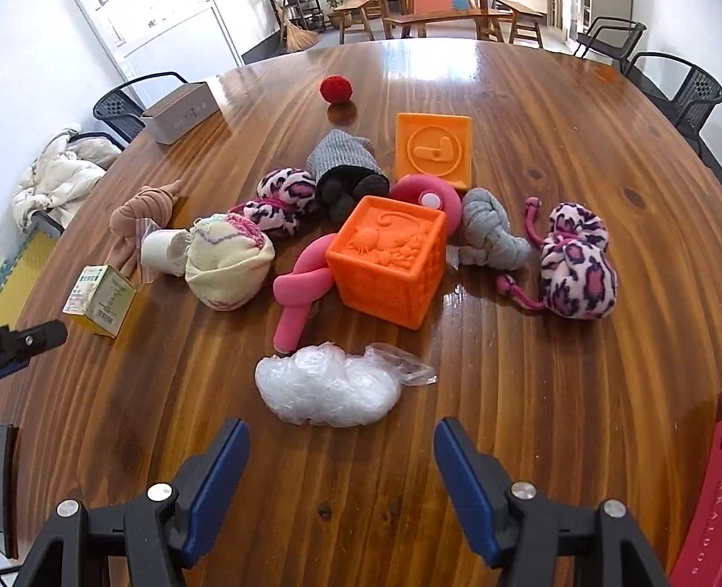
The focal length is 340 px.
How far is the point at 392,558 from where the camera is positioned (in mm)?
139

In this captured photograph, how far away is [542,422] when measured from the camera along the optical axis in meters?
0.17

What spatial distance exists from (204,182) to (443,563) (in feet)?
1.36

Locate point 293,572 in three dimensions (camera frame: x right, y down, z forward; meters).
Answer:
(-0.036, 0.152, 0.139)

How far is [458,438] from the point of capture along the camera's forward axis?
93 mm

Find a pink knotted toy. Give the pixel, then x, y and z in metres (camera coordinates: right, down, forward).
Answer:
(303,289), at (-0.033, -0.002, 0.194)

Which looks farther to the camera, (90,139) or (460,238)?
(90,139)

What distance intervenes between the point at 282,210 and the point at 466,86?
12.90 inches

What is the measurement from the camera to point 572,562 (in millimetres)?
116

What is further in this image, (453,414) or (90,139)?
(90,139)

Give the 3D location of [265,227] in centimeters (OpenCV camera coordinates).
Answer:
(-7.1, -5.2, 25.0)

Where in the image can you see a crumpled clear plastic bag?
(328, 387)

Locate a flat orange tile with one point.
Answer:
(434, 148)

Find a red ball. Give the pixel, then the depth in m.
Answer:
(337, 89), 0.374 m

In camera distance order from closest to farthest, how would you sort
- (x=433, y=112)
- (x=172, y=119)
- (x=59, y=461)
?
(x=59, y=461)
(x=433, y=112)
(x=172, y=119)

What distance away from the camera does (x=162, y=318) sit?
25.2cm

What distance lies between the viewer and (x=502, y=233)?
0.20 metres

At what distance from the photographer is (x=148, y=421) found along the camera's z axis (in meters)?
0.20

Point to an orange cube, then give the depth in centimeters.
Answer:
(389, 259), 17.8 centimeters

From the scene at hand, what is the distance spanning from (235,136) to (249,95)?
153 mm

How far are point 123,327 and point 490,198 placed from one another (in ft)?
1.03

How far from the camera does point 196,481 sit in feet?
0.23
